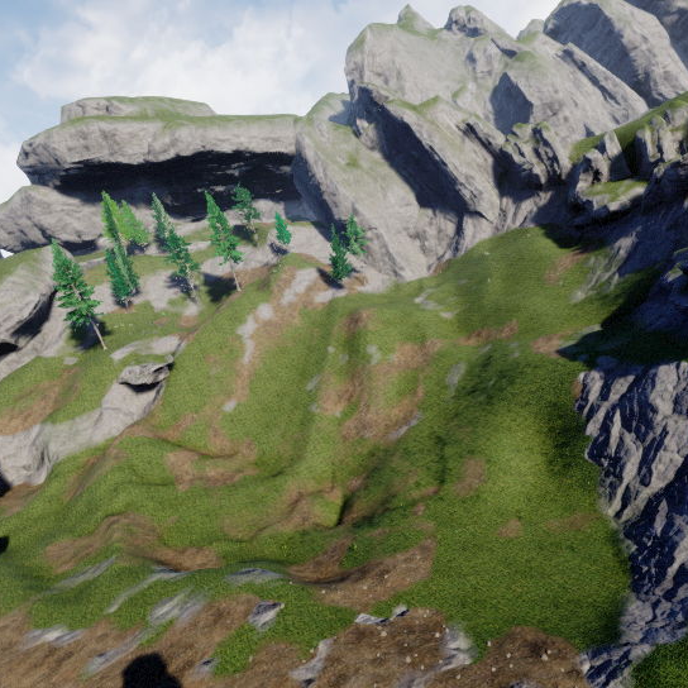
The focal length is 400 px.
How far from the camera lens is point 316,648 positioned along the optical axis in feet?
64.9

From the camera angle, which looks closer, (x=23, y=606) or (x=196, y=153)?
(x=23, y=606)

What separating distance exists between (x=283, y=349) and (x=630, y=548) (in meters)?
48.1

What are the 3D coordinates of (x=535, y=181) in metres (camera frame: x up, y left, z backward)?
(26.48, -31.37, -65.78)

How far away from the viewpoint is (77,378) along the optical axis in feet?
190

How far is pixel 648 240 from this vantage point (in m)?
44.5

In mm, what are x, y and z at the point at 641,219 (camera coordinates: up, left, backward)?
(14878, -35706, -47695)

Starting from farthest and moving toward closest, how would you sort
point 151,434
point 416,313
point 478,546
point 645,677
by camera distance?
point 416,313
point 151,434
point 478,546
point 645,677

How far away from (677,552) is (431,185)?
7107 centimetres

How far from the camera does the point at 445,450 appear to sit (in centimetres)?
3681

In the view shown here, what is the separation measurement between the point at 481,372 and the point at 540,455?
12934mm

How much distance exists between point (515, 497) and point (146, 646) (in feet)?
83.6

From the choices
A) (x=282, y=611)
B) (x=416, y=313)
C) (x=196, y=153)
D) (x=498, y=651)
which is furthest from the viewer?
(x=196, y=153)

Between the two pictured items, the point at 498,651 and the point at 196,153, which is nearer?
the point at 498,651

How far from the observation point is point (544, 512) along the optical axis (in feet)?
91.5

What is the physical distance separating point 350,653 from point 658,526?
18.4m

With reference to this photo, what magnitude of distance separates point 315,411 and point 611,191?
4852 cm

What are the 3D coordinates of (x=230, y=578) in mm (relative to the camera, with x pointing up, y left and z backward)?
(-15210, 7292, -26071)

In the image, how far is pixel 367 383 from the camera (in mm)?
50846

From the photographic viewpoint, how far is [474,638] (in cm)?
1937

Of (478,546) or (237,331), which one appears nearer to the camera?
(478,546)

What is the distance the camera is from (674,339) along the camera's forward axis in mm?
30174

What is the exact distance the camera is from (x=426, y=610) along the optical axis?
864 inches
